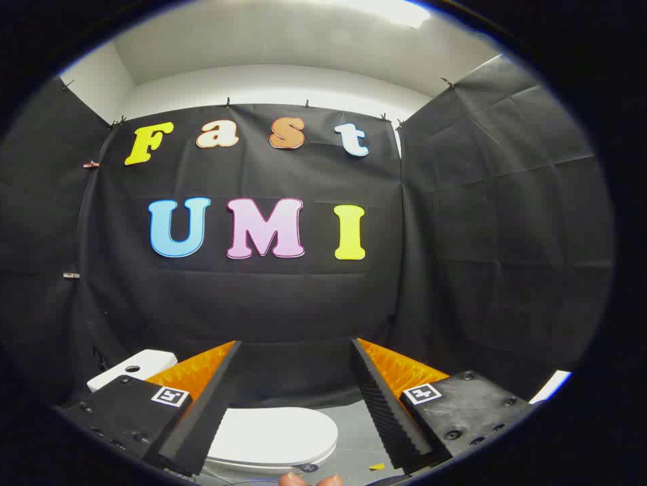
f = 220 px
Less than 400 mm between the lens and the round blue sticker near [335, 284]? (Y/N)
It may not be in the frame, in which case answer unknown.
unknown
The point at [410, 228] — depth? Measure in mm.
1154 mm
What's the distance to the dark cloth wall near [280, 304] from the camera position? Measure in mm. It may not be in the frame, in which case answer unknown.
964 mm
